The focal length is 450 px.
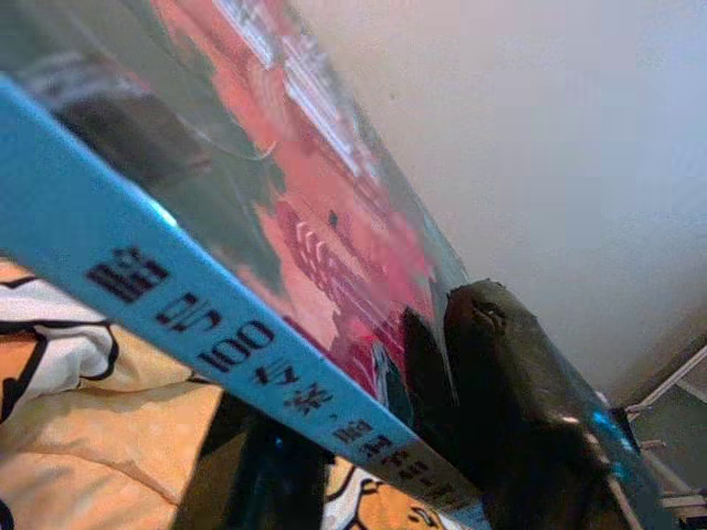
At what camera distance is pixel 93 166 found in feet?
0.135

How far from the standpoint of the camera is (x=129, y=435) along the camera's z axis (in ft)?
1.007

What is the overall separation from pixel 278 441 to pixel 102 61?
0.174 feet

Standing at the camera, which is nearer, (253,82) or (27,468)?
(253,82)

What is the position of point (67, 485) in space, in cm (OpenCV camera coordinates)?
(-16.9, 12.8, 26.5)

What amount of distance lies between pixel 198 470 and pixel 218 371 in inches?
0.80

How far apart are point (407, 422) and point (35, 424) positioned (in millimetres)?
304

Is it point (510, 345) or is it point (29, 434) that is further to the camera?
point (29, 434)

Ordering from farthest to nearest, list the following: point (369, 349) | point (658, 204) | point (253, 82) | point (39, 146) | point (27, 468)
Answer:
point (658, 204)
point (27, 468)
point (253, 82)
point (369, 349)
point (39, 146)

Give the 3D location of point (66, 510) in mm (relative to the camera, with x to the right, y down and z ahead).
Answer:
(-164, 138, 257)

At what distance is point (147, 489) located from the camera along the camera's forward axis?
0.285m

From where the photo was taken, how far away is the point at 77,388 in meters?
0.304

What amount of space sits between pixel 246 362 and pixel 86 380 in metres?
0.306

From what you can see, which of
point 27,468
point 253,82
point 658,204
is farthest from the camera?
point 658,204

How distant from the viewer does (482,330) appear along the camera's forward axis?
0.237ft

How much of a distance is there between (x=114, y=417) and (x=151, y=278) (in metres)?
0.317

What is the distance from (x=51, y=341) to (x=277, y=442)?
0.281 metres

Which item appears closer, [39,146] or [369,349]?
[39,146]

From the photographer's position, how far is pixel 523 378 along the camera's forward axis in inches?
2.45

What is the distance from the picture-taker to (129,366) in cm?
32.8

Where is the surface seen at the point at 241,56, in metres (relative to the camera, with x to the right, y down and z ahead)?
(-0.023, -0.042, 0.090)

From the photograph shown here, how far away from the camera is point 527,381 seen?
2.42 inches

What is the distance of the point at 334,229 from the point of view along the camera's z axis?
0.079m
